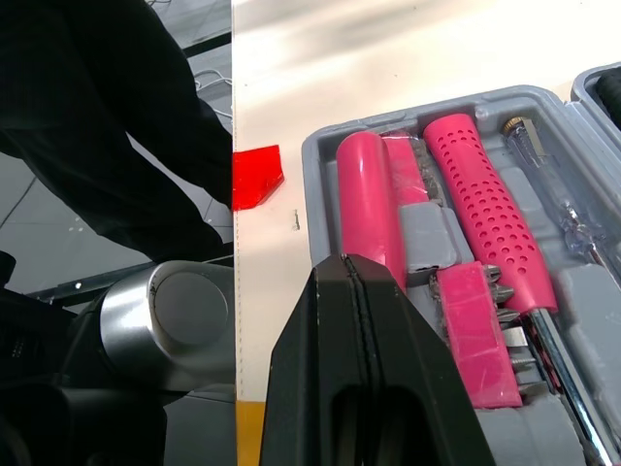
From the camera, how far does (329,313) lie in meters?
0.068

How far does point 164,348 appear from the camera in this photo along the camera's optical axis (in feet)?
0.802

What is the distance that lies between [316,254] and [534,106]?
0.117 meters

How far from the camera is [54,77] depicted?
0.490 m

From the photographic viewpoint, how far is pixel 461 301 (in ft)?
0.401

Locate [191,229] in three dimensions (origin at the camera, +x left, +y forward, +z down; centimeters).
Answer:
(26.1, 82.1, -0.8)

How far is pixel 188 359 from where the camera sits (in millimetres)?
253

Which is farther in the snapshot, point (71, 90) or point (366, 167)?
point (71, 90)

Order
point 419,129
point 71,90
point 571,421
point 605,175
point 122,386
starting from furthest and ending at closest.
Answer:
point 71,90
point 122,386
point 419,129
point 605,175
point 571,421

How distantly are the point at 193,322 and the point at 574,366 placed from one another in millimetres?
217

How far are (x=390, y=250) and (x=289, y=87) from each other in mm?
156

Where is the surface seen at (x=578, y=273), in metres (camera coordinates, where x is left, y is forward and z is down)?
(-0.087, 0.122, 0.013)

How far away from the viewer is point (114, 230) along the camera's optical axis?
72.8cm

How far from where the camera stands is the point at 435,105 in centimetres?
18.0

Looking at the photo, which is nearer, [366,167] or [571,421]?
[571,421]

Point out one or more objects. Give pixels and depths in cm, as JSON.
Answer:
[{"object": "smooth pink handle", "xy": [364, 208], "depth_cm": 14.9}]

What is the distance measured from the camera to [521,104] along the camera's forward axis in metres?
0.169

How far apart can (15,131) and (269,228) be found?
502 millimetres
